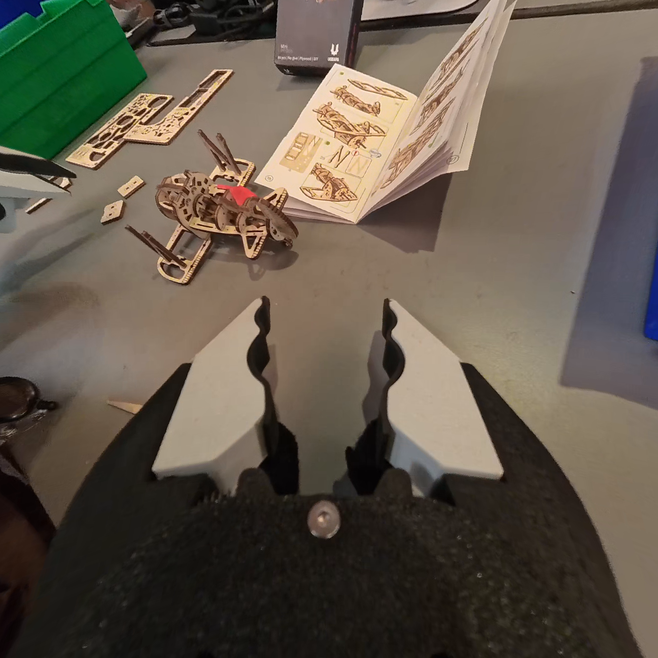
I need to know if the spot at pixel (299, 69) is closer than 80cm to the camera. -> Yes.
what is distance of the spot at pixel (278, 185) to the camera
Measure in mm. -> Around 223mm.
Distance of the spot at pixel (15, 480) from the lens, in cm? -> Around 19.1cm.
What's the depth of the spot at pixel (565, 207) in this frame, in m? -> Around 0.178m.
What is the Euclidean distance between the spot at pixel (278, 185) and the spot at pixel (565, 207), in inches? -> Around 8.0in.
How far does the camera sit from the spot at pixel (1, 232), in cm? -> Around 26.6cm.
